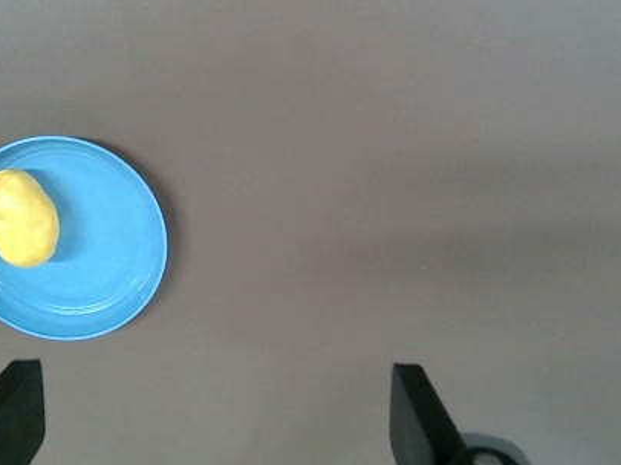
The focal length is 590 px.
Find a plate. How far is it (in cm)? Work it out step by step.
Pixel: (103, 273)
Edges: (58, 136), (58, 338)
Size in pixels = 338 - 136 = 202 px
Physical size ~ 19.7 cm
Depth = focal length * physical size / size in pixels = 590 * 19.7 / 202 = 57.5 cm
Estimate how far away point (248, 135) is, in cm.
54.4
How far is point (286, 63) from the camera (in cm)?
53.1
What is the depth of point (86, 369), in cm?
59.1
